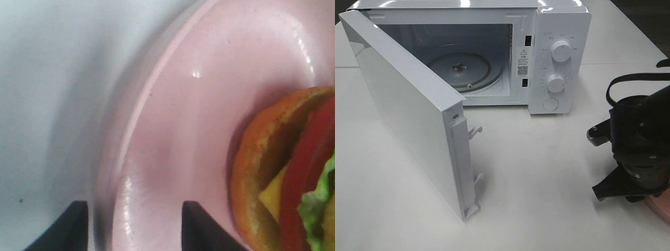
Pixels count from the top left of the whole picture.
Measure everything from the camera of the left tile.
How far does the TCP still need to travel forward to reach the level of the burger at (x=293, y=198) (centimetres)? 2.3
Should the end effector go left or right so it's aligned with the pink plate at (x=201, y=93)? right
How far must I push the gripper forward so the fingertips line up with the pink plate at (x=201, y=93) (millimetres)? 59
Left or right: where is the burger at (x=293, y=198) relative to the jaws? right
